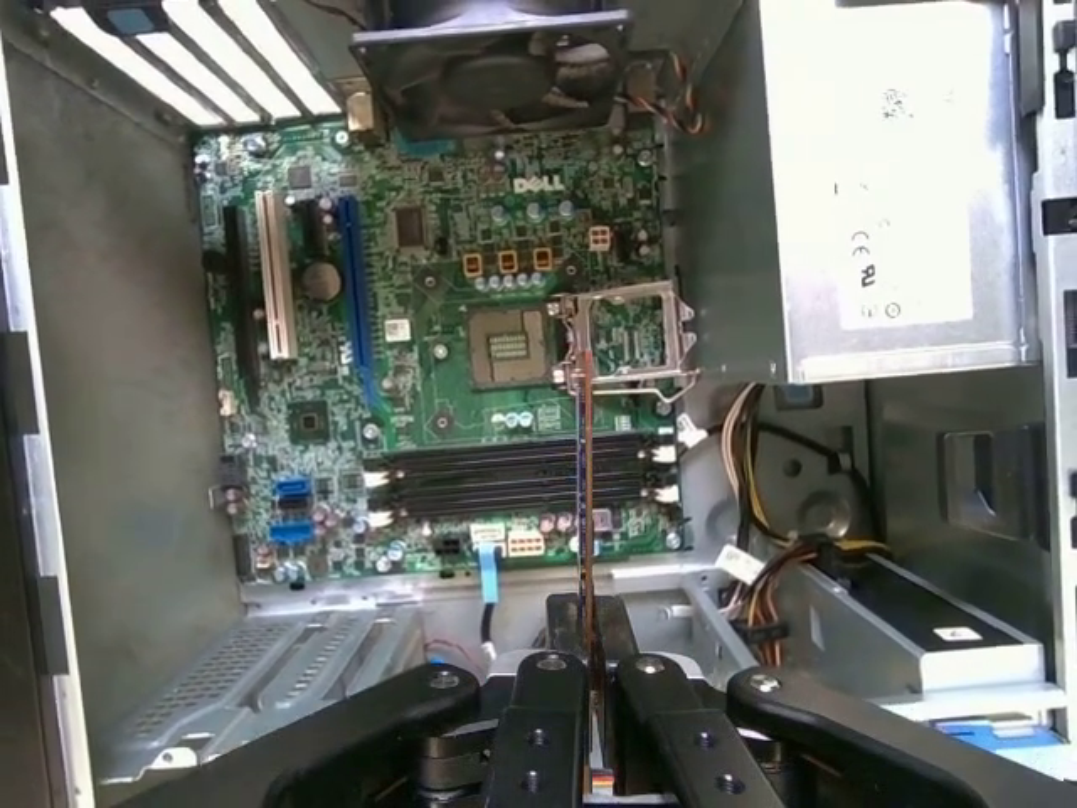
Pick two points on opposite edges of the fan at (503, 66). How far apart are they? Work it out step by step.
Actual span ≈ 8.9 cm
Endpoints: (369, 77), (623, 58)
Span in the image = √((623 - 369)² + (77 - 58)²) = 255 px
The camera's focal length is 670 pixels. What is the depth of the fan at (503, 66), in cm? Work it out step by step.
Distance = focal length × actual span / span in the image = 670 × 8.9 / 255 = 23.4 cm
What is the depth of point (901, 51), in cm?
20.7
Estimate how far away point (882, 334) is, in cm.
21.2
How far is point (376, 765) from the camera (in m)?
0.096
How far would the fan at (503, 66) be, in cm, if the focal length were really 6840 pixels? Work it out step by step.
Distance = focal length × actual span / span in the image = 6840 × 8.9 / 255 = 238.7 cm
